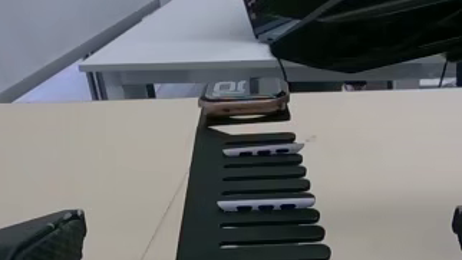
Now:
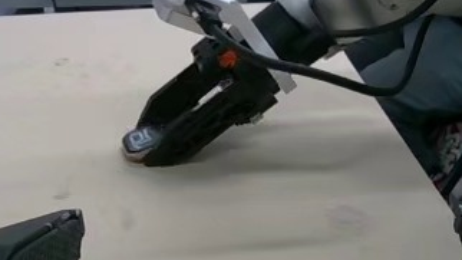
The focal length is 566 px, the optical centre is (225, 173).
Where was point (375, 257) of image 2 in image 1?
out of view
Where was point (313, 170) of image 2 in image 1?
out of view
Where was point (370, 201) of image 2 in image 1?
out of view
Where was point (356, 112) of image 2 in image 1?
out of view
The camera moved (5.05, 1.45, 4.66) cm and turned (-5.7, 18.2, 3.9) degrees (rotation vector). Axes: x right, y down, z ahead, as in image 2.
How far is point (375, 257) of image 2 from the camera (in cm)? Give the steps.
Match in image 1: out of view, so can't triangulate
Estimated depth ≈ 32.4 cm
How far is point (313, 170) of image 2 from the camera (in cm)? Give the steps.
Match in image 1: out of view, so can't triangulate
Estimated depth ≈ 39.2 cm
